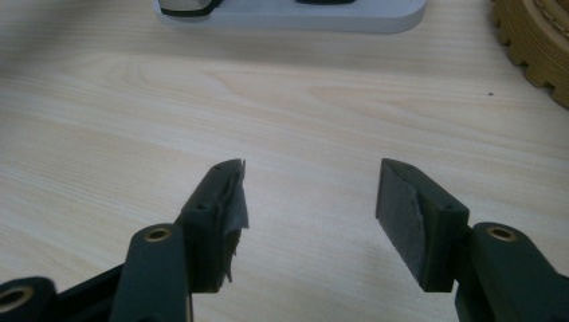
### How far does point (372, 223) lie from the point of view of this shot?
Somewhere near 0.138 m.

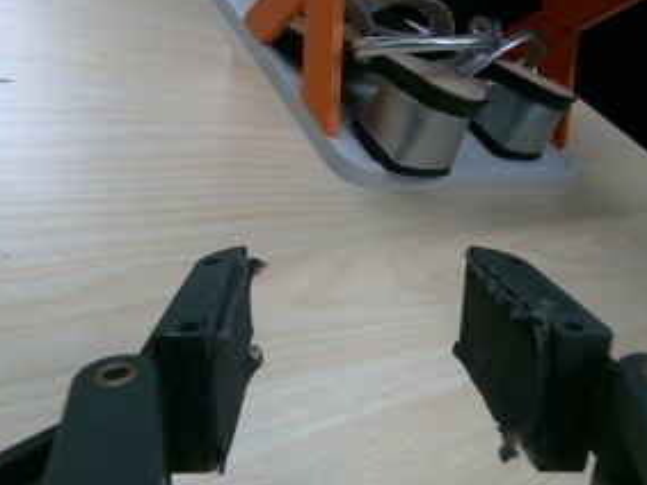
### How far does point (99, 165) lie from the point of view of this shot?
Somewhere near 0.218 m.

